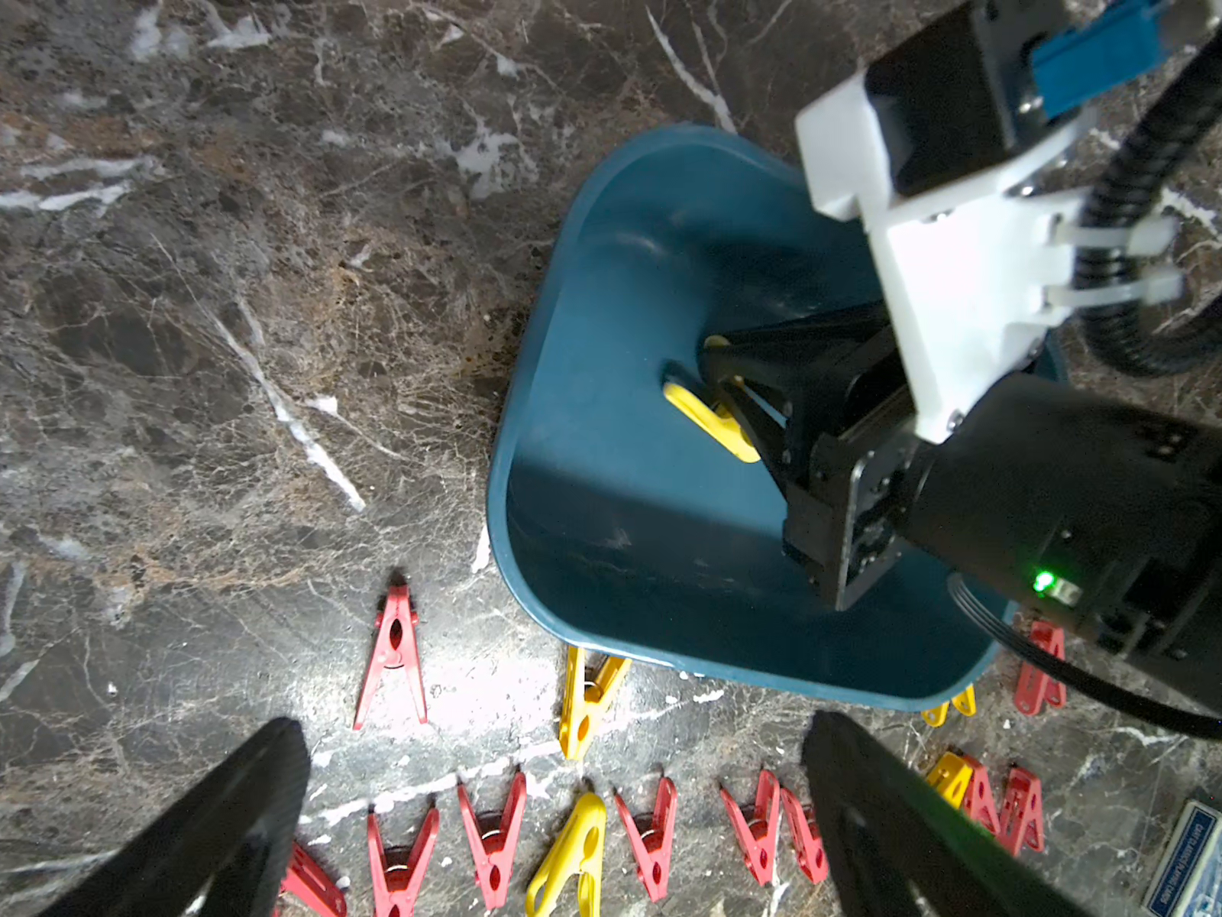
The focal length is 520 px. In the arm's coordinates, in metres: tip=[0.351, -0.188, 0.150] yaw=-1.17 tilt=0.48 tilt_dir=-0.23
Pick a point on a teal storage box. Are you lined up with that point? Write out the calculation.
Teal storage box: pixel (622, 557)
Spot straight below the gripper: (457, 542)
Offset right in the image ≈ 0.076 m
Offset up in the image ≈ -0.011 m
Image right, in the arm's axes = (cos(yaw), sin(yaw)) = (cos(-1.17), sin(-1.17)) = (0.390, -0.921)
Image up, in the arm's axes = (-sin(yaw), cos(yaw)) = (0.921, 0.390)
Move = offset right * image right + offset up * image up = 0.076 * (0.390, -0.921) + (-0.011) * (0.921, 0.390) = (0.020, -0.074) m
Goal = tip + move = (0.351, -0.188) + (0.020, -0.074) = (0.371, -0.262) m
Distance to move = sqrt(0.020^2 + (-0.074)^2) = 0.077 m
Lined up (within 0.02 m)? 0.077 >= 0.02, so no
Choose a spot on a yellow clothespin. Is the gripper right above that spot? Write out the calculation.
Yellow clothespin: pixel (705, 418)
Spot straight below the gripper: (457, 542)
Offset right in the image ≈ 0.110 m
Offset up in the image ≈ 0.050 m
Image right, in the arm's axes = (cos(yaw), sin(yaw)) = (cos(-1.17), sin(-1.17)) = (0.390, -0.921)
Image up, in the arm's axes = (-sin(yaw), cos(yaw)) = (0.921, 0.390)
Move = offset right * image right + offset up * image up = 0.110 * (0.390, -0.921) + 0.050 * (0.921, 0.390) = (0.089, -0.082) m
Goal = tip + move = (0.351, -0.188) + (0.089, -0.082) = (0.440, -0.270) m
Distance to move = sqrt(0.089^2 + (-0.082)^2) = 0.121 m
Lined up (within 0.02 m)? 0.121 >= 0.02, so no
